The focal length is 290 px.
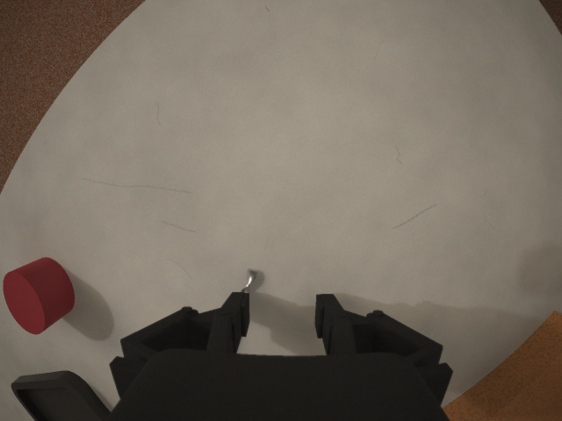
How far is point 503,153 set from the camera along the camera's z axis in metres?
0.131

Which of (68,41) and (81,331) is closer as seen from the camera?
(81,331)

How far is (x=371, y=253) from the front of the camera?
0.140m

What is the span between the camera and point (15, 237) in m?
0.143

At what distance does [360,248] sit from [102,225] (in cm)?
14.0

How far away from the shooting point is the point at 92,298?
0.483 feet

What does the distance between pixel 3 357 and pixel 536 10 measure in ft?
1.786

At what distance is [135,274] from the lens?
14.4cm

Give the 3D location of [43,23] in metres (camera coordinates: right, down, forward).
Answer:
(-0.886, -0.700, 0.656)

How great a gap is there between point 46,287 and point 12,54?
4.143ft

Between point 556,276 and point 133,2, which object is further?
point 133,2

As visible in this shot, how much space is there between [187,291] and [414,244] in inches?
4.80

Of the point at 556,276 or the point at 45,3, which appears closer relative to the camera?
the point at 556,276

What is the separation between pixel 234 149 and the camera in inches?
5.26

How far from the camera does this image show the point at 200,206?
13.8cm

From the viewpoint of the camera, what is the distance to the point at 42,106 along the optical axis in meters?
0.706

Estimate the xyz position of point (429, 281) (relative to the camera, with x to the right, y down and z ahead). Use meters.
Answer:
(0.082, 0.039, 0.142)
